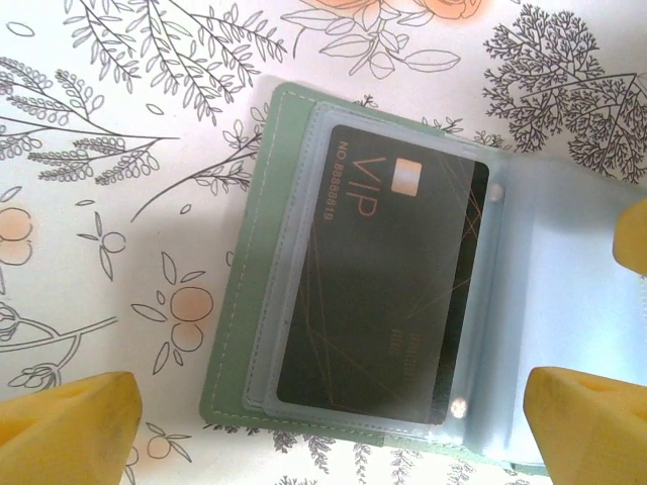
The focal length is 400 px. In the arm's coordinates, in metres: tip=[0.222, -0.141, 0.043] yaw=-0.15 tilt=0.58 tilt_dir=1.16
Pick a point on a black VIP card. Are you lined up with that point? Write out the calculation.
Black VIP card: at (371, 351)
Spot straight below the gripper: (321, 367)
Gap right in the picture ≈ 0.015 m
Gap up in the picture ≈ 0.004 m
Picture right, in the arm's axes = (cos(yaw), sin(yaw)) = (cos(-0.15), sin(-0.15)) = (0.989, -0.149)
Picture up, in the arm's axes = (-sin(yaw), cos(yaw)) = (0.149, 0.989)
Move = gap right × picture right + gap up × picture up = 0.015 × (0.989, -0.149) + 0.004 × (0.149, 0.989) = (0.015, 0.002) m
Target = tip + move = (0.222, -0.141) + (0.015, 0.002) = (0.237, -0.139) m
Distance to move = √(0.015² + 0.002²) = 0.015 m
Lined up (within 0.02 m)? 0.015 < 0.02, so yes
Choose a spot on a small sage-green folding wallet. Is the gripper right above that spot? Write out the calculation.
Small sage-green folding wallet: at (297, 116)
Spot straight below the gripper: (321, 367)
Gap right in the picture ≈ -0.007 m
Gap up in the picture ≈ 0.078 m
Picture right, in the arm's axes = (cos(yaw), sin(yaw)) = (cos(-0.15), sin(-0.15)) = (0.989, -0.149)
Picture up, in the arm's axes = (-sin(yaw), cos(yaw)) = (0.149, 0.989)
Move = gap right × picture right + gap up × picture up = -0.007 × (0.989, -0.149) + 0.078 × (0.149, 0.989) = (0.005, 0.078) m
Target = tip + move = (0.222, -0.141) + (0.005, 0.078) = (0.227, -0.063) m
Distance to move = √(0.005² + 0.078²) = 0.078 m
Lined up (within 0.02 m)? 0.078 ≥ 0.02, so no
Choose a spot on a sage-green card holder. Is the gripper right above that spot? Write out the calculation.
Sage-green card holder: at (405, 396)
Spot straight below the gripper: (321, 367)
Gap right in the picture ≈ 0.026 m
Gap up in the picture ≈ -0.010 m
Picture right, in the arm's axes = (cos(yaw), sin(yaw)) = (cos(-0.15), sin(-0.15)) = (0.989, -0.149)
Picture up, in the arm's axes = (-sin(yaw), cos(yaw)) = (0.149, 0.989)
Move = gap right × picture right + gap up × picture up = 0.026 × (0.989, -0.149) + (-0.010) × (0.149, 0.989) = (0.024, -0.014) m
Target = tip + move = (0.222, -0.141) + (0.024, -0.014) = (0.246, -0.155) m
Distance to move = √(0.024² + (-0.014)²) = 0.028 m
Lined up (within 0.02 m)? 0.028 ≥ 0.02, so no
